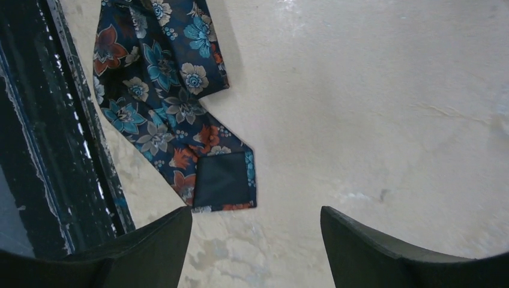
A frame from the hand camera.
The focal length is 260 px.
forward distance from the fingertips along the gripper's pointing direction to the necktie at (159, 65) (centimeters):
12.5
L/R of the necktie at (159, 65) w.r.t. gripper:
left
